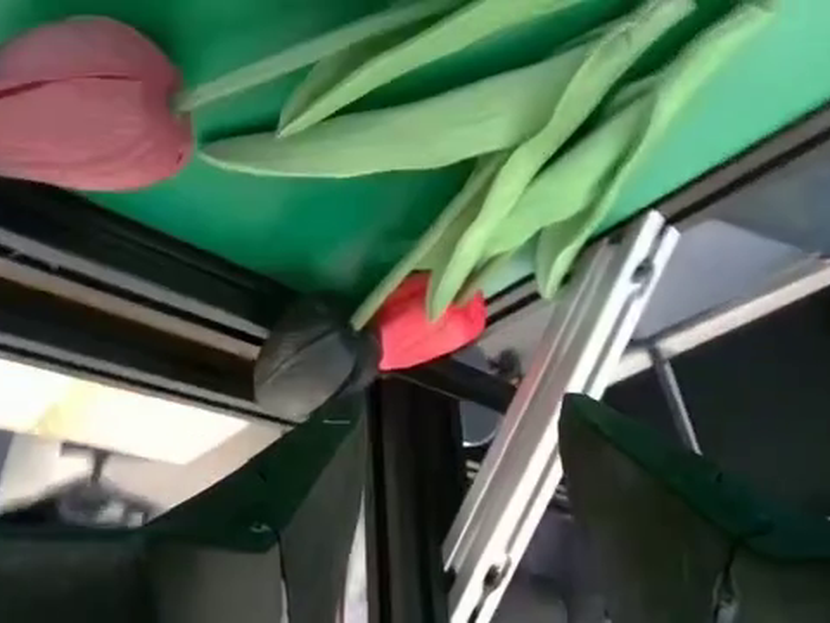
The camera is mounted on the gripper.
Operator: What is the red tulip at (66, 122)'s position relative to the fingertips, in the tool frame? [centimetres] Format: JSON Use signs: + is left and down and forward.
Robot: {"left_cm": 7.5, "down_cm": -5.4, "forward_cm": 2.0}
